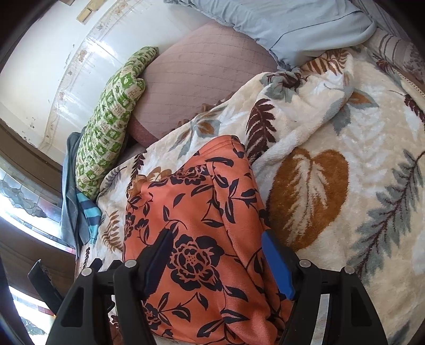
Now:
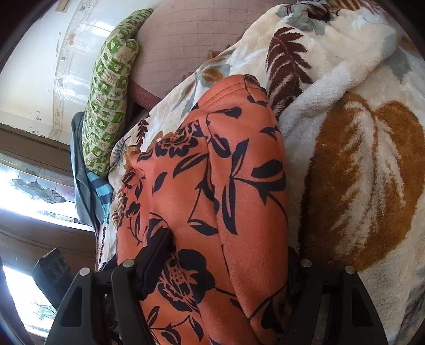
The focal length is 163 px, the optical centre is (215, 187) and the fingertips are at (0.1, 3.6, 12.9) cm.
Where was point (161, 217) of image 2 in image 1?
[180, 221]
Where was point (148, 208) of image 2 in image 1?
[157, 221]
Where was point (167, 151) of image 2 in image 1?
[183, 181]
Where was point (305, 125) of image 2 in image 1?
[267, 170]
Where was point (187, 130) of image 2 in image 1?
[196, 170]
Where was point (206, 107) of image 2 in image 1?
[205, 154]
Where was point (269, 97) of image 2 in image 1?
[246, 152]
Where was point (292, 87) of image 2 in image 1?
[261, 146]
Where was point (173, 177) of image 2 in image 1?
[191, 196]
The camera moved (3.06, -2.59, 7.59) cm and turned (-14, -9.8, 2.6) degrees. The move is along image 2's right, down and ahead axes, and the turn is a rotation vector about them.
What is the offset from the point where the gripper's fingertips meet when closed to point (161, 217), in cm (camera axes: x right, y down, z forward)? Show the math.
Same point in image 1: (180, 221)
Lens distortion: small
Corrected for the turn = (180, 221) rotated by (14, 9.8, -2.6) degrees = (210, 181)
Disparity in x = 210 - 161 = 49 px
Pixels from centre = 210 - 215 = -5 px
Depth = (focal length * move right - pixels from centre * move ahead) / disparity = (163 * 3.06 - (-5) * 7.59) / 49 = (498.78 - (-37.95)) / 49 = 536.73 / 49 = 11.0 cm
Right of the camera: about -3.8 cm
Down from the camera: about 2.2 cm
From the fingertips = (right, down, depth) - fingertips = (-3.8, 2.2, 11.0) - (0.1, 3.6, 12.9) = (-3.9, -1.4, -1.9) cm
Is that point where the fingertips would close? no
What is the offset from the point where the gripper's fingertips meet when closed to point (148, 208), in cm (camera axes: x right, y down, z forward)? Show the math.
Same point in image 1: (157, 221)
Lens distortion: small
Corrected for the turn = (157, 221) rotated by (14, 9.8, -2.6) degrees = (188, 182)
Disparity in x = 188 - 148 = 40 px
Pixels from centre = 188 - 215 = -27 px
Depth = (focal length * move right - pixels from centre * move ahead) / disparity = (163 * 3.06 - (-27) * 7.59) / 40 = (498.78 - (-204.93)) / 40 = 703.71 / 40 = 17.6 cm
Right of the camera: about -7.8 cm
Down from the camera: about 2.5 cm
From the fingertips = (right, down, depth) - fingertips = (-7.8, 2.5, 17.6) - (0.1, 3.6, 12.9) = (-7.9, -1.1, 4.7) cm
Is that point where the fingertips would close? no
